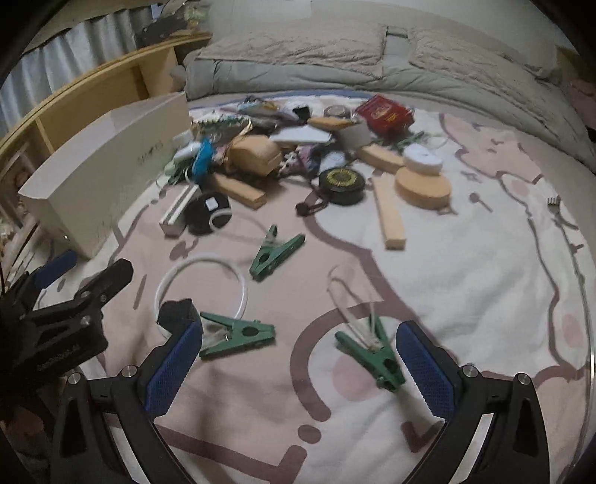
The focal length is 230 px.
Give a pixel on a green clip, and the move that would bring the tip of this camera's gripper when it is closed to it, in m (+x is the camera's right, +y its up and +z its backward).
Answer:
[373,357], offset (0.043, -0.024, 0.006)

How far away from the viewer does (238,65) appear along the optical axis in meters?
0.582

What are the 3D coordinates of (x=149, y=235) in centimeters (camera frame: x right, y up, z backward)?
(-16.9, 2.3, -21.9)

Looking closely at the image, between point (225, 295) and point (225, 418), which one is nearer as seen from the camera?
point (225, 418)

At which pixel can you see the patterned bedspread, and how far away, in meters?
(465, 283), 0.150 meters

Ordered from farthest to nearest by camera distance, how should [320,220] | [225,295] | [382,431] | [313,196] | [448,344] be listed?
[313,196] > [320,220] > [225,295] > [448,344] > [382,431]

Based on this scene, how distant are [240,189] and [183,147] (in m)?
0.123

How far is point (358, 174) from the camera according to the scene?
0.225 m

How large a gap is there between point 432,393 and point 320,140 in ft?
0.887

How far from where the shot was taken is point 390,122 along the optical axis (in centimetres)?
26.3

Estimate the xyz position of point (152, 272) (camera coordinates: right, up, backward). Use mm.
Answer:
(-140, -16, -187)

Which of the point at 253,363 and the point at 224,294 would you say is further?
the point at 224,294

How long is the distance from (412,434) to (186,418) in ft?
0.464

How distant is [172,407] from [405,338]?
149 mm

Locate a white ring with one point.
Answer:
(203, 261)

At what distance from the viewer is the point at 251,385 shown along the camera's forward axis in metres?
0.124

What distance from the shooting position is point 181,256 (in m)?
0.195

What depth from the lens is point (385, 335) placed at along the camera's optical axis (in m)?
0.133

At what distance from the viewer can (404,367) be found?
12.3 centimetres

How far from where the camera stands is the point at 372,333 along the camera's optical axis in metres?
0.139
